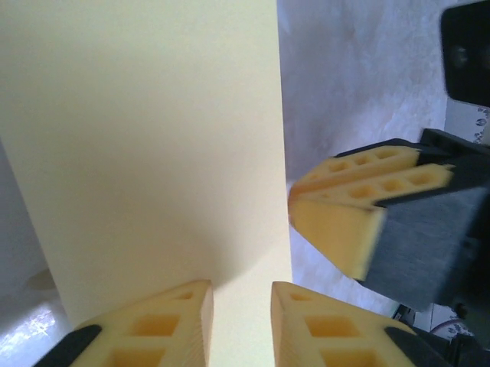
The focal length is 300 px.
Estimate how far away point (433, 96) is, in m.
0.430
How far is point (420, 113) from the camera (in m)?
0.389
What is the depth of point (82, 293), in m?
0.086
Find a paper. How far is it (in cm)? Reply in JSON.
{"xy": [153, 153], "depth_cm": 8.9}
